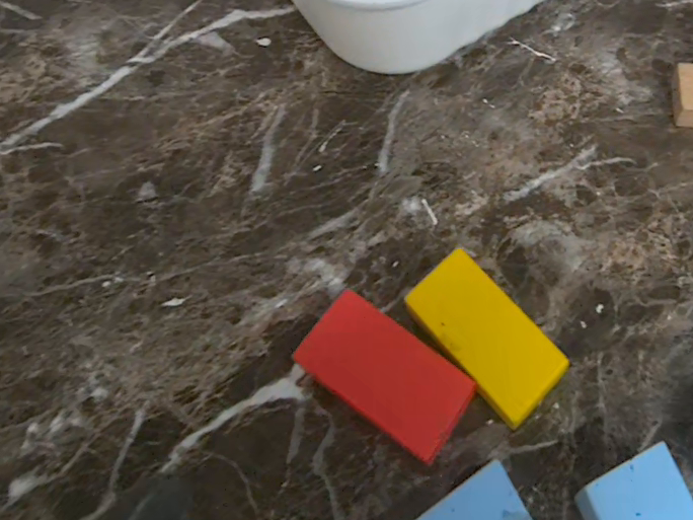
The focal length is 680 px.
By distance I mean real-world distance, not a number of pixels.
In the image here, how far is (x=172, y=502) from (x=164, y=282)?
0.662ft

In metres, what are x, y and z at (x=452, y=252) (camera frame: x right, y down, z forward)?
(0.044, -0.003, 0.282)

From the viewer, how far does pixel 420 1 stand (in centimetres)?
25.3

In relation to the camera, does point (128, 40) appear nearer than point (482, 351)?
No

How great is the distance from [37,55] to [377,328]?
213mm

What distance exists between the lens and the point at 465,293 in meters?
0.260

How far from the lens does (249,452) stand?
0.271 metres

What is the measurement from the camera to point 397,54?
29.1cm

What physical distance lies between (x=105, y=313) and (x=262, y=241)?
0.061 m

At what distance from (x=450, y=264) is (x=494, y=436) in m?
0.060

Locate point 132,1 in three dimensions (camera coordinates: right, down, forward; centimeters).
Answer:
(-10.2, -12.1, 35.9)

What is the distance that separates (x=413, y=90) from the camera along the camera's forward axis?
12.31 inches

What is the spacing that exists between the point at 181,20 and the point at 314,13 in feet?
0.298

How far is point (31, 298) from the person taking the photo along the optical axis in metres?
0.309

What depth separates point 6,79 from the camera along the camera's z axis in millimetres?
353

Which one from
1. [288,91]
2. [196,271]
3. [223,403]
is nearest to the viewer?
[223,403]

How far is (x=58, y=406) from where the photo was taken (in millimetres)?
291

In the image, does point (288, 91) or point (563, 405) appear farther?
point (288, 91)

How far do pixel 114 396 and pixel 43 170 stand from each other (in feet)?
0.337

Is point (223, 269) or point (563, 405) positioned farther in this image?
point (223, 269)

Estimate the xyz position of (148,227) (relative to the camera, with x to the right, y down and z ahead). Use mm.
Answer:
(-76, -15, 311)

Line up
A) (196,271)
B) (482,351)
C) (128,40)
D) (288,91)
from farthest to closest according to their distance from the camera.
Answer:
1. (128,40)
2. (288,91)
3. (196,271)
4. (482,351)

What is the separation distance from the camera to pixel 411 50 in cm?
28.9
